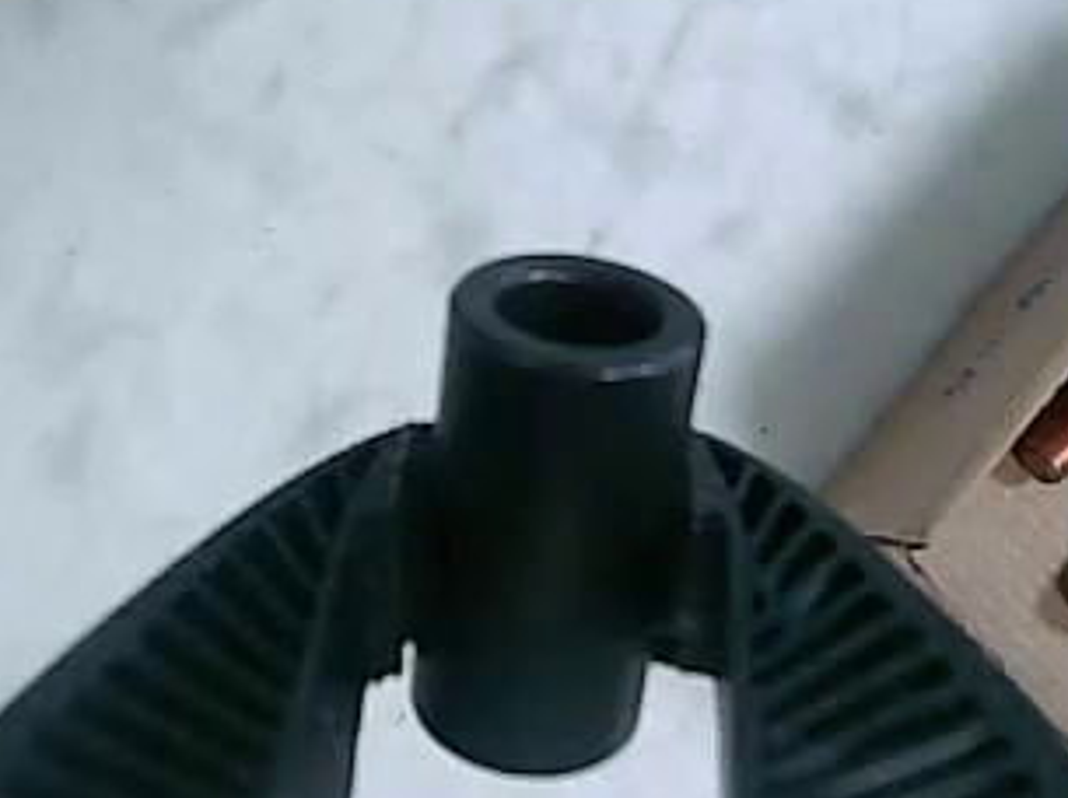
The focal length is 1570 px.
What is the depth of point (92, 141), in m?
0.272
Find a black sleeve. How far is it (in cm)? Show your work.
Location: (558, 565)
Edge pixels: (563, 257), (563, 775)
Size in the image = 775 − 257 = 518 px
Actual size ≈ 4.3 cm
Depth = focal length × actual size / size in the image = 1570 × 4.3 / 518 = 13.0 cm
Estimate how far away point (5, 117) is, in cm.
26.9
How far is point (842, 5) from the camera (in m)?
0.317
